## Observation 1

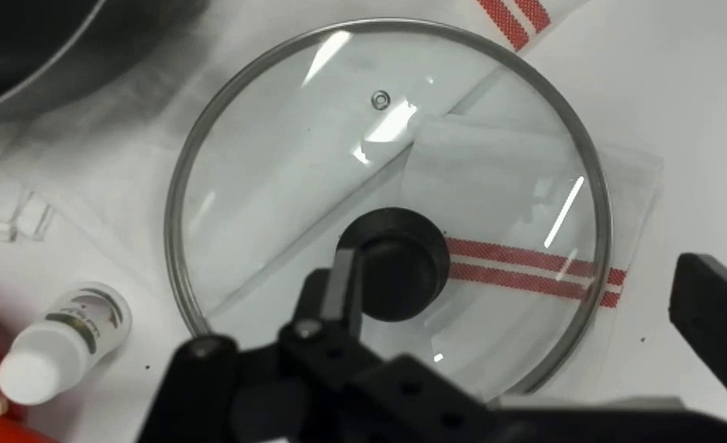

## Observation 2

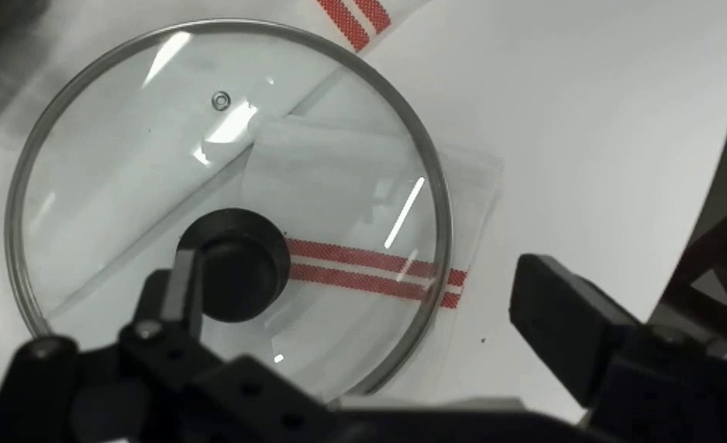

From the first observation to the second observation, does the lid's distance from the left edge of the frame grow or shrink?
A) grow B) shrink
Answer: B) shrink
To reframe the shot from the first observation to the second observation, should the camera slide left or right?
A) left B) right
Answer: B) right
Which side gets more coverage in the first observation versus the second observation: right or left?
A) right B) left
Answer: B) left
